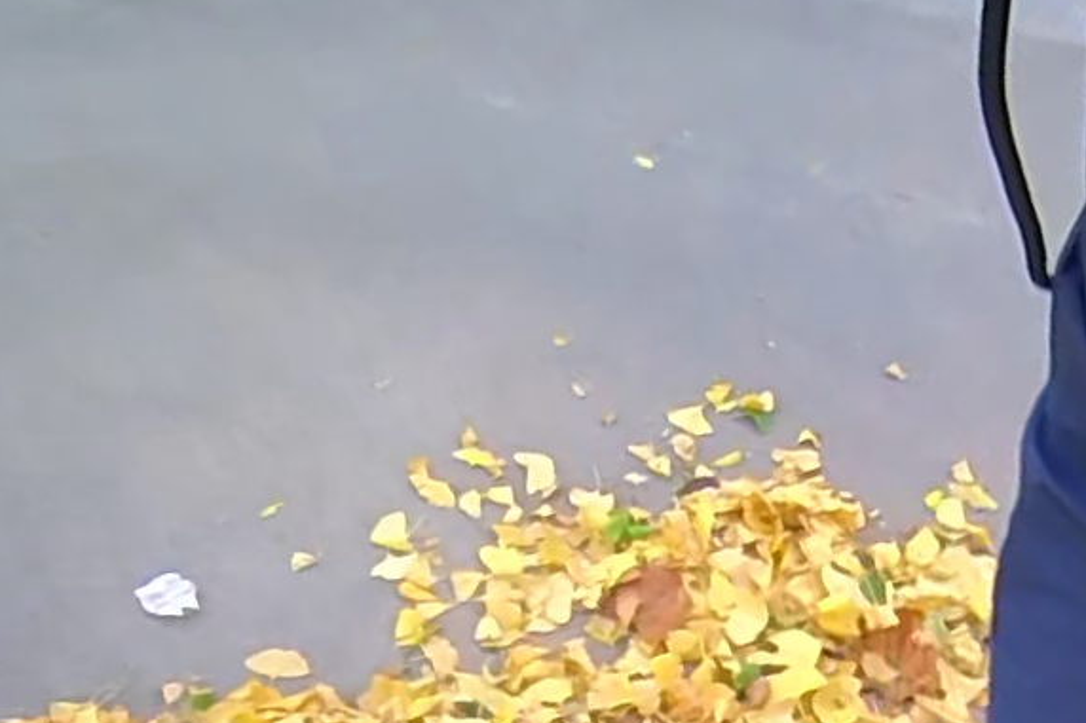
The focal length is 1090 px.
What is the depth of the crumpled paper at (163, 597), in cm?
131.1
